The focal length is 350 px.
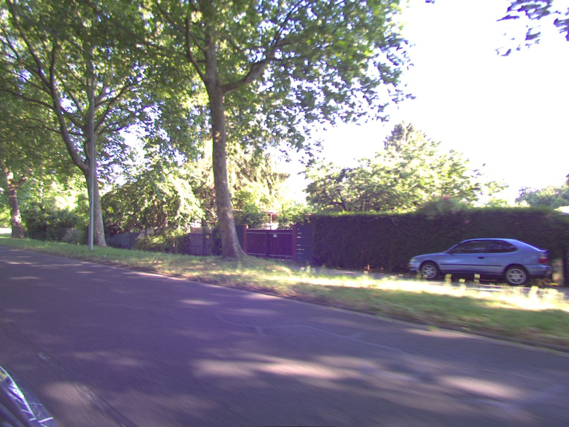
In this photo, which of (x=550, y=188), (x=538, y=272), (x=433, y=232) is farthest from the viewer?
(x=550, y=188)

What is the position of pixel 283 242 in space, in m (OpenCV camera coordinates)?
(-0.01, 1.51, 19.00)

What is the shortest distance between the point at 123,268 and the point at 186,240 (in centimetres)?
1355

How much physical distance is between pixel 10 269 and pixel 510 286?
1553cm

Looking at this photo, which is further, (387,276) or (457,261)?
(387,276)

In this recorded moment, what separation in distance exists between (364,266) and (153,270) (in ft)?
29.1

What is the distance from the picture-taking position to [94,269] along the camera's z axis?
11.2m

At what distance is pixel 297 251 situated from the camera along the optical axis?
1825 centimetres

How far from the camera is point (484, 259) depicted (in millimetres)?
10522

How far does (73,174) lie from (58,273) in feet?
57.0

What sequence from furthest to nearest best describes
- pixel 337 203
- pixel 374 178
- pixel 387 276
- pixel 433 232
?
pixel 337 203 → pixel 374 178 → pixel 433 232 → pixel 387 276

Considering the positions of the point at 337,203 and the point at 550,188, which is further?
the point at 550,188

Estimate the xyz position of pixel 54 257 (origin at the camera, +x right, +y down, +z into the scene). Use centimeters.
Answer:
(-979, 184, 1554)

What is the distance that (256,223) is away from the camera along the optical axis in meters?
21.9

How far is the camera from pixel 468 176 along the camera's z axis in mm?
16812

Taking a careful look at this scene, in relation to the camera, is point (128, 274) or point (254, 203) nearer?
point (128, 274)

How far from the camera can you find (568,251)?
34.8 ft

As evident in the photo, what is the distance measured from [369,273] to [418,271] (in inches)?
114

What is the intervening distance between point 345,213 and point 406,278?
293 inches

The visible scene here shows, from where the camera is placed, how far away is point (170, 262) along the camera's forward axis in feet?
37.8

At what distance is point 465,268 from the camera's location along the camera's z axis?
10853 mm

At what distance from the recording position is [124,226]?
2711cm

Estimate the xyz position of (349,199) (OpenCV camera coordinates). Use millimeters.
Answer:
(3754, -770, 20251)
